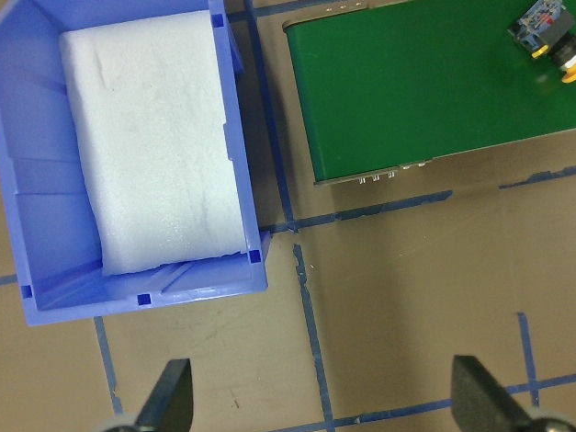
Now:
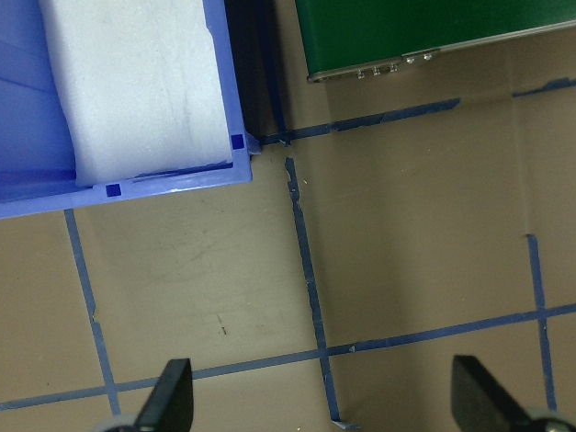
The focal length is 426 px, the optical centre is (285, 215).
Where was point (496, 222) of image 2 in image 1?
[488, 302]
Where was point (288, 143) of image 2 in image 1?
[295, 231]
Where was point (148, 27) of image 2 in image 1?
[170, 134]
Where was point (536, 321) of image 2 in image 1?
[528, 392]
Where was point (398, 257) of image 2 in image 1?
[398, 335]
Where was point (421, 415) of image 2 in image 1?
out of view
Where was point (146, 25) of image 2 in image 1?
[168, 132]
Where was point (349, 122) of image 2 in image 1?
[351, 212]
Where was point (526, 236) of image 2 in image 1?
[517, 314]
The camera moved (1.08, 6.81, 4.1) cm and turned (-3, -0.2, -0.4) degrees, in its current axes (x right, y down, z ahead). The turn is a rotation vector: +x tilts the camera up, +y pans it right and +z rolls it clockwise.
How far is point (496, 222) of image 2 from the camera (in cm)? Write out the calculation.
In image 1: (488, 302)
Lens distortion: small
Corrected for the turn = (488, 302) rotated by (3, 0.2, 0.4) degrees = (487, 281)
Shift in y = 281 − 222 = 59 px
Pixels from centre = 281 − 215 = 66 px
Depth = (focal length × move down − pixels from centre × move ahead) / shift = (426 × 6.81 − 66 × 4.1) / 59 = (2901.06 − 270.6) / 59 = 2630.46 / 59 = 44.6 cm
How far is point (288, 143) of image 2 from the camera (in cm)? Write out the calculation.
In image 1: (295, 231)
Lens distortion: small
Corrected for the turn = (295, 231) rotated by (3, 0.2, 0.4) degrees = (296, 209)
Shift in y = 209 − 143 = 66 px
Pixels from centre = 209 − 215 = -6 px
Depth = (focal length × move down − pixels from centre × move ahead) / shift = (426 × 6.81 − (-6) × 4.1) / 66 = (2901.06 − (-24.6)) / 66 = 2925.66 / 66 = 44.3 cm
